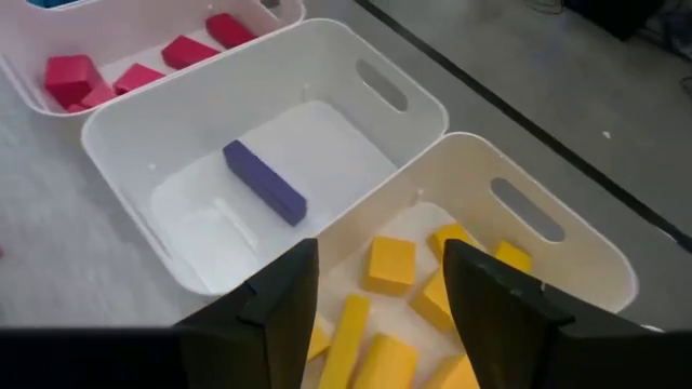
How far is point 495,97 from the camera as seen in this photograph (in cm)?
158.7

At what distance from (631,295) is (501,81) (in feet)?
5.53

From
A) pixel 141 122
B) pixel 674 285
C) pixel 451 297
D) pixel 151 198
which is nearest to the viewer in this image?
pixel 451 297

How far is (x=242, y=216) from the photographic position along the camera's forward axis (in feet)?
0.86

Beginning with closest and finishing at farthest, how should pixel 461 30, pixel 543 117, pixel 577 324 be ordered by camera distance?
pixel 577 324 < pixel 543 117 < pixel 461 30

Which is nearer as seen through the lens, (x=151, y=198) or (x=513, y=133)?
(x=151, y=198)

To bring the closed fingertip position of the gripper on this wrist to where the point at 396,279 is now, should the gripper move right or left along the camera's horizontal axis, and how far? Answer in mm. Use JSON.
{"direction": "right", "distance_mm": 23}

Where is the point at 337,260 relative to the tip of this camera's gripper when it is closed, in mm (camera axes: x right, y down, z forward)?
(-14, 27, 133)

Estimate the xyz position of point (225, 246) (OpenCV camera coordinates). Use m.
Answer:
(-0.084, 0.037, 0.250)

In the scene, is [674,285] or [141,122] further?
[674,285]

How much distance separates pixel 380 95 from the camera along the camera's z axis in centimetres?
29.0

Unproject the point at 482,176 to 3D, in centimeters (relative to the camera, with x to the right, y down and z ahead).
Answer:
(9.7, -1.3, 24.2)

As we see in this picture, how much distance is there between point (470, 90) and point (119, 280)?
1.64 metres

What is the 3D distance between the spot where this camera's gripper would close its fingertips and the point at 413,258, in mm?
131

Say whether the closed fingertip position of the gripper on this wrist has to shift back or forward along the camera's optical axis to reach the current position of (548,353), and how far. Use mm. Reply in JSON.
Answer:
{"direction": "back", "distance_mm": 50}

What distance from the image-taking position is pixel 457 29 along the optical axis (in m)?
1.83

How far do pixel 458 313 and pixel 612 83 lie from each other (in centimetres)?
220.9

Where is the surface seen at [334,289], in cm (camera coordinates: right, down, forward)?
(-0.6, 6.6, 24.3)

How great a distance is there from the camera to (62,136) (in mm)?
282

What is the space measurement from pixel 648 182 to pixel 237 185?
1.78 meters

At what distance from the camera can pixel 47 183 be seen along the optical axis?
26.0 cm

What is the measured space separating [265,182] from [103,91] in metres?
0.15

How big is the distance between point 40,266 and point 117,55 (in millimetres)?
198

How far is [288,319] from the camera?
0.07m

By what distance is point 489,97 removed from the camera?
62.27 inches

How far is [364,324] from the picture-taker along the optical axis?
0.21m

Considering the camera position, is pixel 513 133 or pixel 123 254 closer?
pixel 123 254
